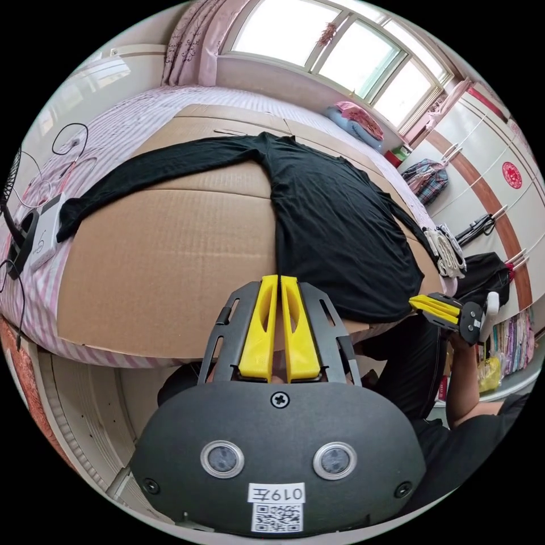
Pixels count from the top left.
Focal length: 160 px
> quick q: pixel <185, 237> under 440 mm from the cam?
Yes.
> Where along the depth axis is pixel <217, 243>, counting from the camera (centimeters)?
Its depth is about 26 cm.
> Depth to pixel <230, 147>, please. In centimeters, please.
40 cm, roughly.
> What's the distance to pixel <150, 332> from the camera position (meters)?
Its depth is about 0.17 m.
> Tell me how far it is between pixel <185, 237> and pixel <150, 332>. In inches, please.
Approximately 6 in.
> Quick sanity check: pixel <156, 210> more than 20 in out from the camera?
No.
